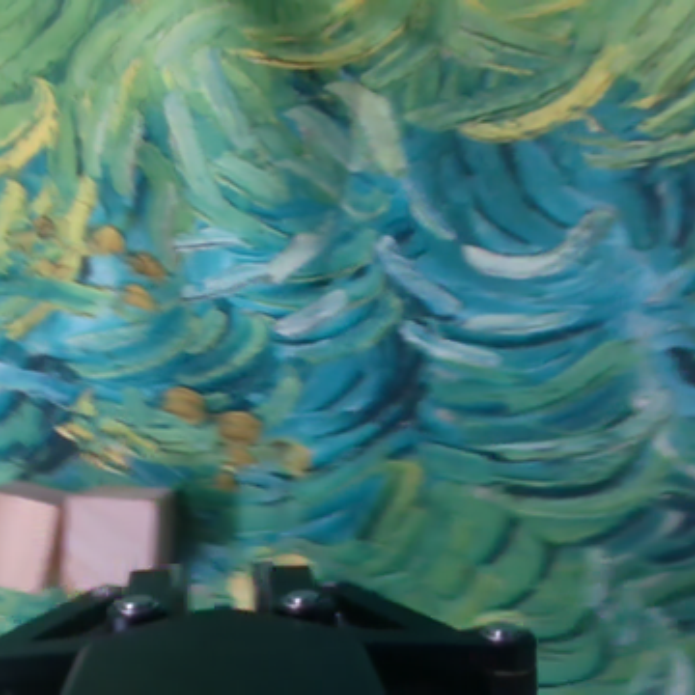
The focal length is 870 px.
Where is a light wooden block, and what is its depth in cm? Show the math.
Pixel: (116, 518)
Endpoints: (64, 538), (172, 538)
Apparent size = 172 - 64 = 108 px
Real size ≈ 3.7 cm
Depth = focal length * real size / apparent size = 870 * 3.7 / 108 = 29.8 cm
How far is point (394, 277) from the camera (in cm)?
30.5
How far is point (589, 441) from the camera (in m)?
0.29
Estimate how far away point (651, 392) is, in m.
0.29
